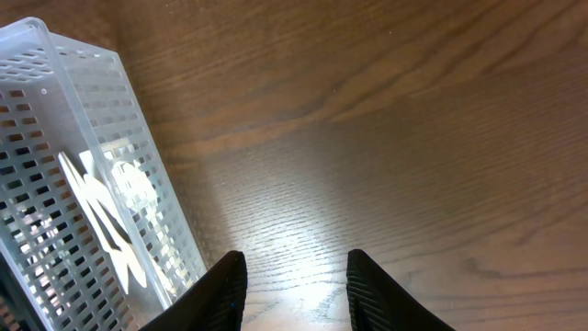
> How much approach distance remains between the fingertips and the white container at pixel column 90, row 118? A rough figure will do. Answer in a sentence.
Along where the gripper points, the separation between its tips and the white container is 136 millimeters.
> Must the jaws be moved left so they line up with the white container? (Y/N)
Y
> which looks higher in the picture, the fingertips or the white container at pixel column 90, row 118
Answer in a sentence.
In the picture, the white container at pixel column 90, row 118 appears higher than the fingertips.
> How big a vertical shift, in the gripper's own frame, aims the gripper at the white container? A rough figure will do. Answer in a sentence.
In end-effector coordinates, the vertical delta from the gripper's pointing axis to the white container is 12 millimeters up.
